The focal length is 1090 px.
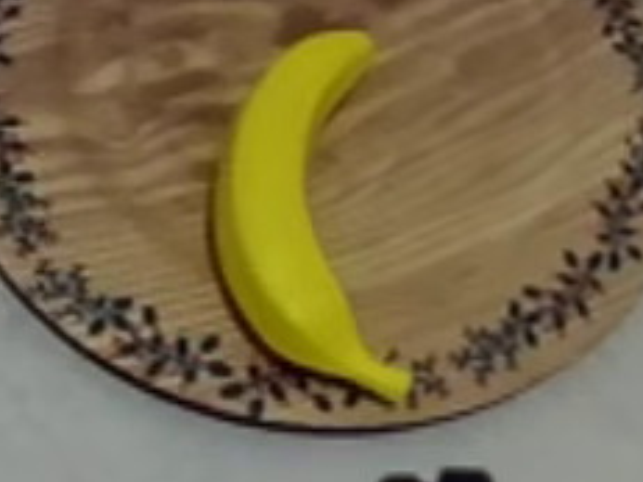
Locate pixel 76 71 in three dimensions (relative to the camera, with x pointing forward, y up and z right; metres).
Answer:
(0.401, 0.064, -0.094)

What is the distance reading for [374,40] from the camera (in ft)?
1.409

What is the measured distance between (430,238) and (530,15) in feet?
0.393

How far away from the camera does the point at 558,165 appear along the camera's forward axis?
41.3 centimetres

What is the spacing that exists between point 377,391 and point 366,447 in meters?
0.024

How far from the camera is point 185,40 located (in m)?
0.416

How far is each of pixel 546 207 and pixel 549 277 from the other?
31mm

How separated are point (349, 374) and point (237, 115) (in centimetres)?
9.6

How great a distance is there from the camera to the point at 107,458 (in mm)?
343

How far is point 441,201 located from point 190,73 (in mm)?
107

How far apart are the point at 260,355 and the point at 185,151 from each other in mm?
85

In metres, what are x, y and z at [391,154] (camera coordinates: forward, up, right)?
(0.407, 0.032, 0.026)

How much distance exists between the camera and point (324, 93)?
37.7 centimetres

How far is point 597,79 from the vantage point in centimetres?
43.3

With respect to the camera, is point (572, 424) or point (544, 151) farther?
point (544, 151)

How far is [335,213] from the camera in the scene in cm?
39.2

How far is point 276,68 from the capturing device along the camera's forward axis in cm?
37.6

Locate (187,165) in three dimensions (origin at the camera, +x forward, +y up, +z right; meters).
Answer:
(0.392, 0.027, -0.049)

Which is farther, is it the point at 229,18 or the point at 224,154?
the point at 229,18

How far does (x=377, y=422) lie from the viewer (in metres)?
0.349
